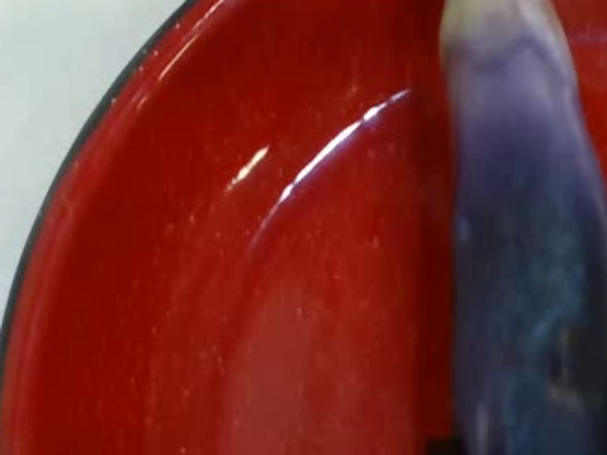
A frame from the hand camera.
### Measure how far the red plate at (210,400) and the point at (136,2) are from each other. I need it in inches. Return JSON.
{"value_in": 4.1}

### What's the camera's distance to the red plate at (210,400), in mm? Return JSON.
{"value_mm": 235}

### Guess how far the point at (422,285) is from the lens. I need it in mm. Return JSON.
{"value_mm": 240}

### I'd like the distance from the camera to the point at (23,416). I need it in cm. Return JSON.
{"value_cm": 21.4}

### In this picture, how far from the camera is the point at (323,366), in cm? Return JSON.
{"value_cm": 23.6}

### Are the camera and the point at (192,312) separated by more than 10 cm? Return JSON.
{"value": true}

